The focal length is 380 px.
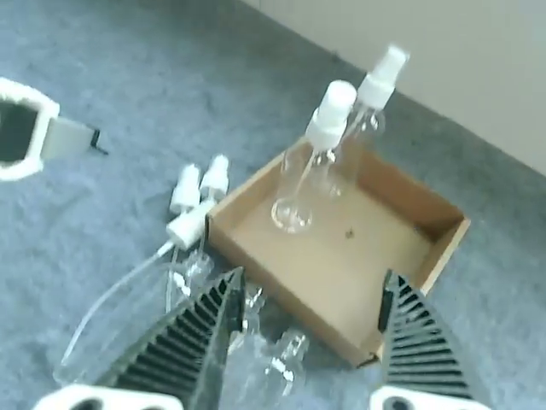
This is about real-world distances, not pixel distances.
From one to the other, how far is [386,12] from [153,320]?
387mm

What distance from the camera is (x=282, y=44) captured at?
0.48 metres

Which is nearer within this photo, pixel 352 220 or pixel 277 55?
pixel 352 220

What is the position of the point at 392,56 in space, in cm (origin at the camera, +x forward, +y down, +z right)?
(25.4, -9.8, 7.2)

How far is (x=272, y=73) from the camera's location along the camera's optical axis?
447 mm

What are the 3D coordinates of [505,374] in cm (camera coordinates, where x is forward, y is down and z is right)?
(28.6, 12.6, 16.6)

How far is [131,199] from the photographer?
0.32m

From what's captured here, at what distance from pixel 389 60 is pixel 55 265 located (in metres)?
0.27

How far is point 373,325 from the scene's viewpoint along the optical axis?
0.29 m

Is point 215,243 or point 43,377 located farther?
point 215,243

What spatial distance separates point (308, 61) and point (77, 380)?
15.84 inches

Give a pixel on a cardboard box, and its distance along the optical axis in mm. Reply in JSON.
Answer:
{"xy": [358, 256], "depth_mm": 322}

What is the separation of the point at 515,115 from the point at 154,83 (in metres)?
0.38

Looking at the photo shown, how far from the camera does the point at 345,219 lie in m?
0.34

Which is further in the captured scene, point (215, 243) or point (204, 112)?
point (204, 112)

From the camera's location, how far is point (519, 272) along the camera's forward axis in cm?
34.2

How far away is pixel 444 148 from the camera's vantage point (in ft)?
1.38

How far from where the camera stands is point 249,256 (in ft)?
0.86
